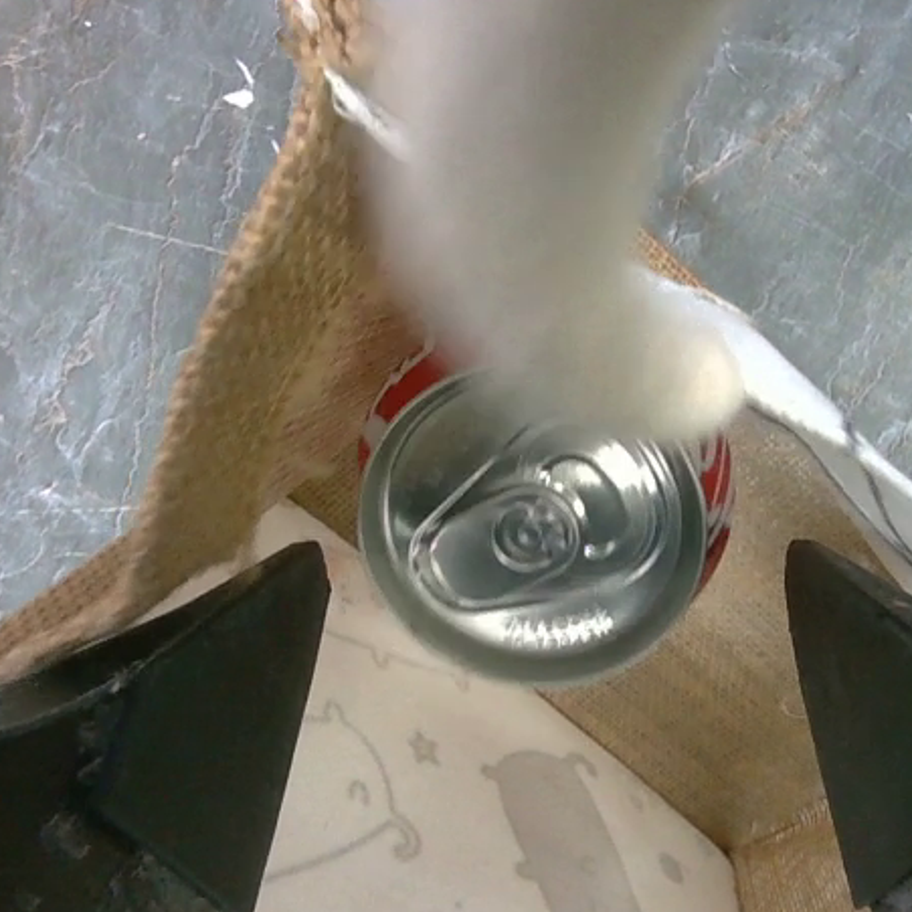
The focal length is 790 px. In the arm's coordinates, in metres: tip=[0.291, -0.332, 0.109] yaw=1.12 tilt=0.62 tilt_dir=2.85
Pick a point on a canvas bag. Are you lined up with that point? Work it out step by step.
Canvas bag: at (680, 728)
Where the gripper would land, going straight down: (551, 555)
Offset right in the picture ≈ 0.030 m
Offset up in the picture ≈ -0.100 m
Picture right, in the arm's axes = (cos(yaw), sin(yaw)) = (cos(1.12), sin(1.12)) = (0.436, 0.900)
Picture up, in the arm's axes = (-sin(yaw), cos(yaw)) = (-0.900, 0.436)
Move = offset right × picture right + offset up × picture up = 0.030 × (0.436, 0.900) + (-0.100) × (-0.900, 0.436) = (0.103, -0.017) m
New position = tip + move = (0.291, -0.332) + (0.103, -0.017) = (0.394, -0.349) m
Length of the move = √(0.103² + (-0.017)²) = 0.104 m
Lined up (within 0.02 m)? 0.104 ≥ 0.02, so no
